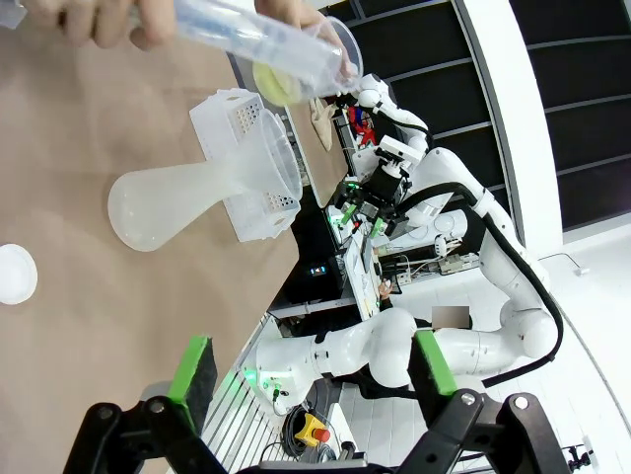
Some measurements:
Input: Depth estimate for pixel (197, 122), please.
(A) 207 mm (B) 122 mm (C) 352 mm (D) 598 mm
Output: (D)
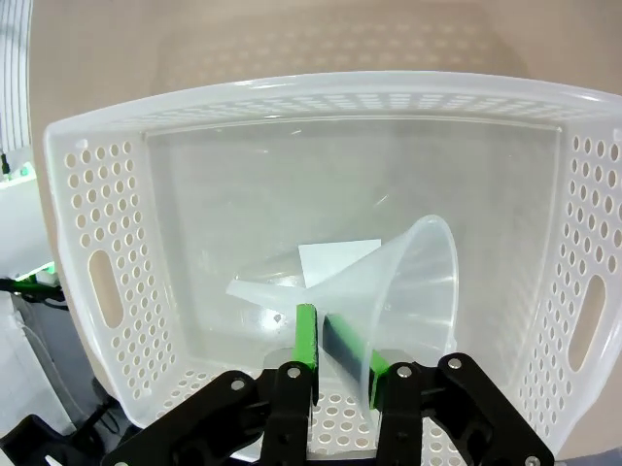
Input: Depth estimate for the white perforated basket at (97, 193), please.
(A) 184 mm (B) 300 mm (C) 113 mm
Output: (A)
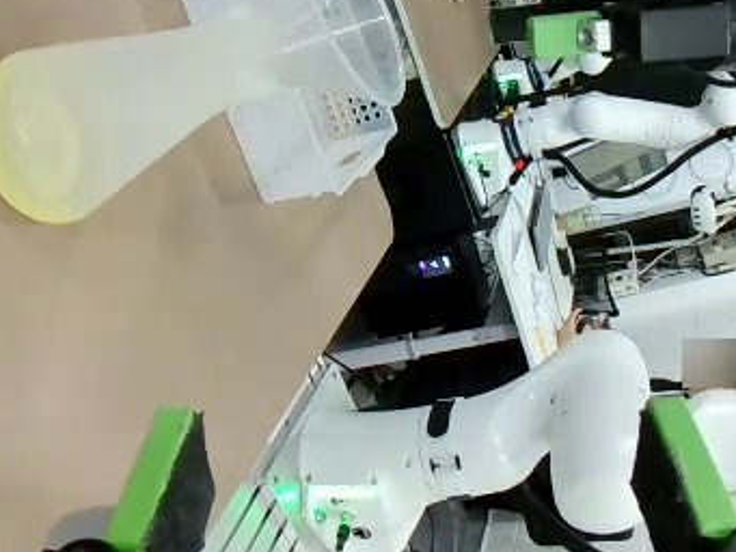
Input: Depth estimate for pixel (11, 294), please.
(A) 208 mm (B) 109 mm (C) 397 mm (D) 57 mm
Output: (C)
